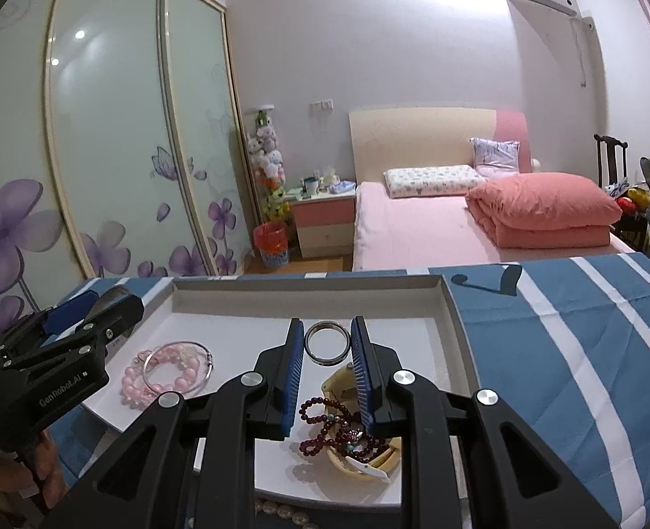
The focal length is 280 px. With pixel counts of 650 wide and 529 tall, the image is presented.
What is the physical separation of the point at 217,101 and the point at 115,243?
131.2cm

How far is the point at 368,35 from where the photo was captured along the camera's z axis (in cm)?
152.7

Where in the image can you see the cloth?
(573, 347)

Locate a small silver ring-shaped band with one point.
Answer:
(327,360)

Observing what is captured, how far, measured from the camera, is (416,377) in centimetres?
7.7

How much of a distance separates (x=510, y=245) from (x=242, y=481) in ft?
3.793

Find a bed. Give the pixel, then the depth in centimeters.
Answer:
[417, 230], 118.6 centimeters

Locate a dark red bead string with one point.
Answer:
[328,431]

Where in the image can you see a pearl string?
(293, 516)

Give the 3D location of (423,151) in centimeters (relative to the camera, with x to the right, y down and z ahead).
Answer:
(73.3, -83.4, 183.2)

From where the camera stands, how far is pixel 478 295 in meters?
0.268

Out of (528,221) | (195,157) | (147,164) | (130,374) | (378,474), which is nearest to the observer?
(378,474)

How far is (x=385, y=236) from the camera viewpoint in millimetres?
1179

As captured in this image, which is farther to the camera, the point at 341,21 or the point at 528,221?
the point at 341,21

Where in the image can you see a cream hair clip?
[364, 463]

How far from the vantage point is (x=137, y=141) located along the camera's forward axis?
3.258ft

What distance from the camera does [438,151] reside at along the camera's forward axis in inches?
71.16

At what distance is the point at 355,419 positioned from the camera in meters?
0.150

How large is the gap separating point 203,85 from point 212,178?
68.0 centimetres

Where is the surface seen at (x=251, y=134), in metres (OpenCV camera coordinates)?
(-0.569, -0.999, 1.904)

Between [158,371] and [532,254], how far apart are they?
117.2 centimetres

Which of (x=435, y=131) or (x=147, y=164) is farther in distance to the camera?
(x=435, y=131)

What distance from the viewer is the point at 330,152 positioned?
6.615ft
